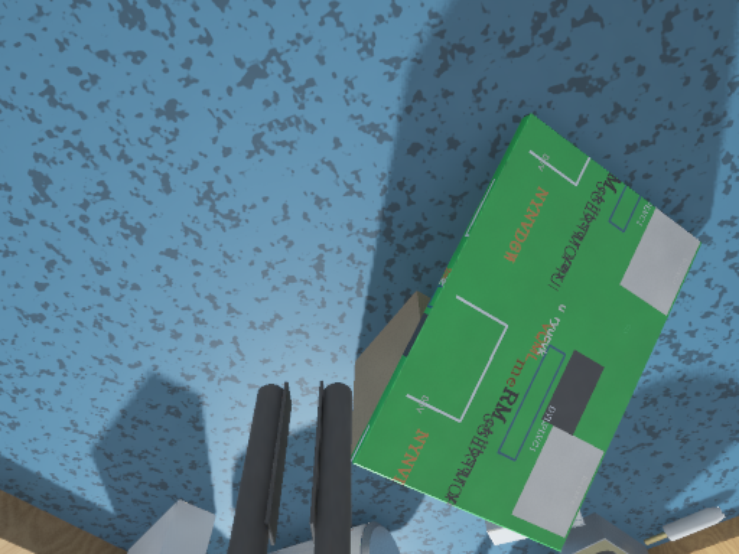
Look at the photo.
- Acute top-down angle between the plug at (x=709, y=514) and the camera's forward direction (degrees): 46 degrees
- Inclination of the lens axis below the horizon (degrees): 57 degrees
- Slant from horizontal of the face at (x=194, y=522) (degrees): 90 degrees
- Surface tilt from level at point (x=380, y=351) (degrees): 90 degrees
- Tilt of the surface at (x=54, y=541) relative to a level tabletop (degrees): 90 degrees
